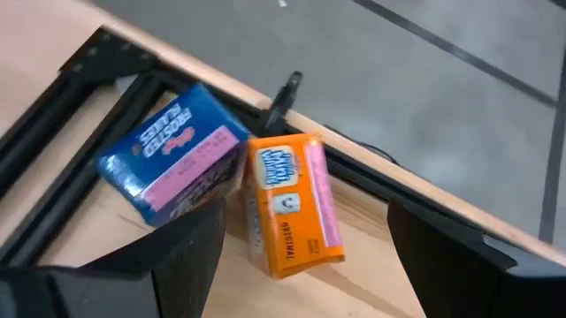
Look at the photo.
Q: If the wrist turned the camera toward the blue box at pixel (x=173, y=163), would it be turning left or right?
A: left
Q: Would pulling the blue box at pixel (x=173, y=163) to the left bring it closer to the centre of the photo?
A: no
